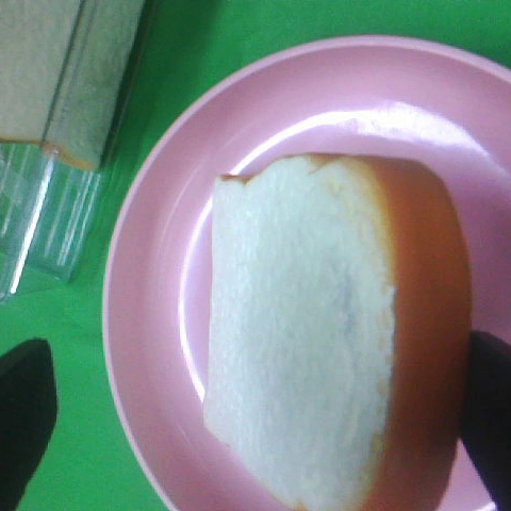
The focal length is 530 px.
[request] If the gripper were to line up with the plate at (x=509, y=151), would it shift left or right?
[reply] right
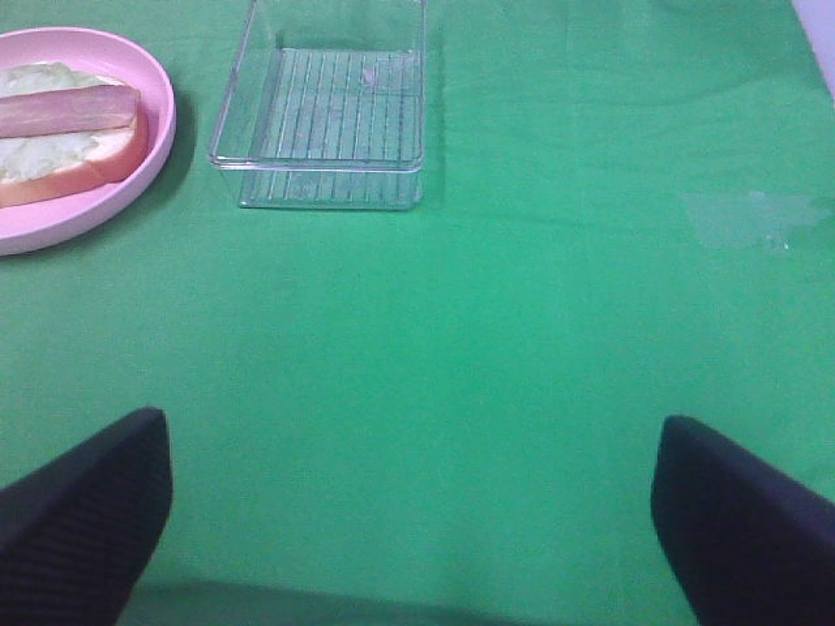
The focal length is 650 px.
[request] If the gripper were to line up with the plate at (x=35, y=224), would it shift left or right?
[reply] left
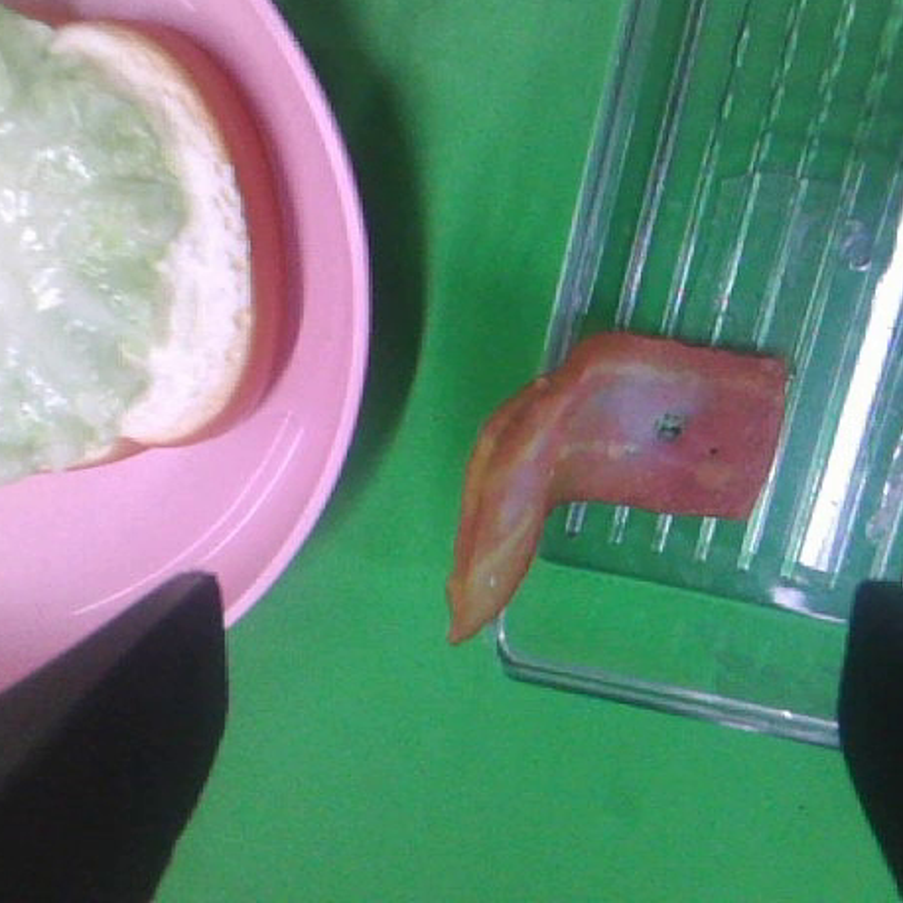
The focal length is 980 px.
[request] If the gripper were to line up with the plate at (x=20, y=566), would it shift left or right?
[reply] left
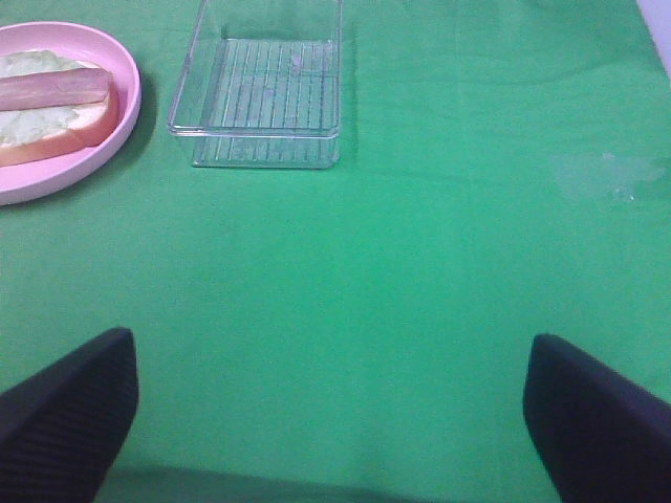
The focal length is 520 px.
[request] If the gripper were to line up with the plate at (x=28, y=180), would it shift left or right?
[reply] left
